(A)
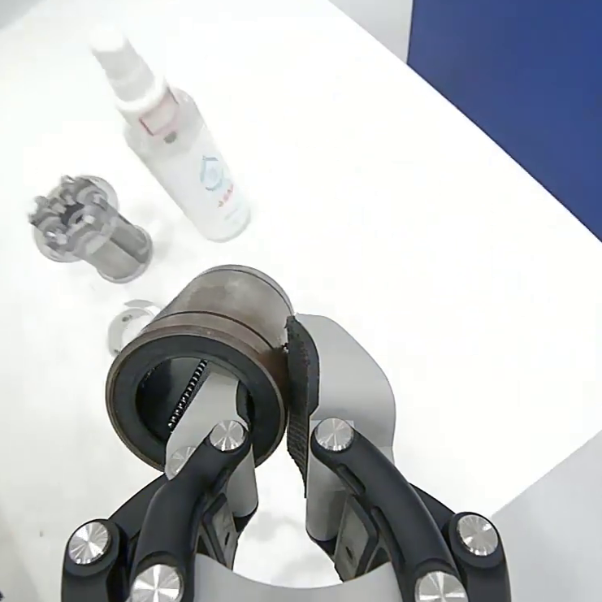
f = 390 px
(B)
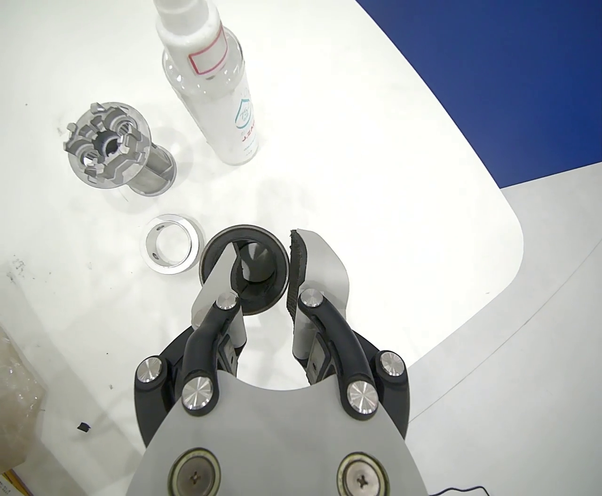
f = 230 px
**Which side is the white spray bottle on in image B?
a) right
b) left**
b

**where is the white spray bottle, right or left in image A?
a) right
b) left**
b

